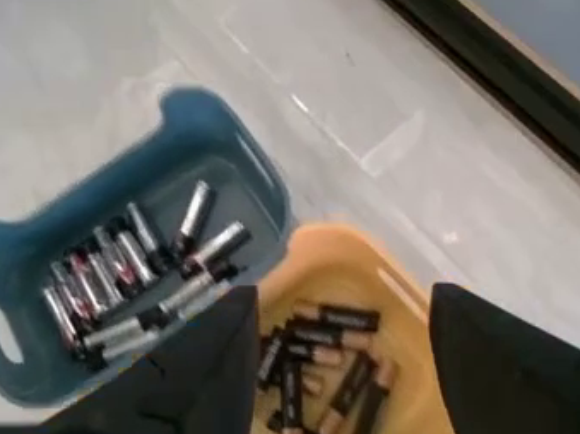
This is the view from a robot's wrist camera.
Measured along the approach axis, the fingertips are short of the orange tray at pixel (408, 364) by 12.9 cm.
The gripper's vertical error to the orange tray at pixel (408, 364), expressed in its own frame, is 10.1 cm down.
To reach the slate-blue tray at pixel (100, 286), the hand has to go left.
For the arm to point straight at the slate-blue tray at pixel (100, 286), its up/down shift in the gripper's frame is 8.2 cm down.
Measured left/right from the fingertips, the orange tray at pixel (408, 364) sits 4.5 cm to the right.
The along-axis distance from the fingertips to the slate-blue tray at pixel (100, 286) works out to 17.4 cm.
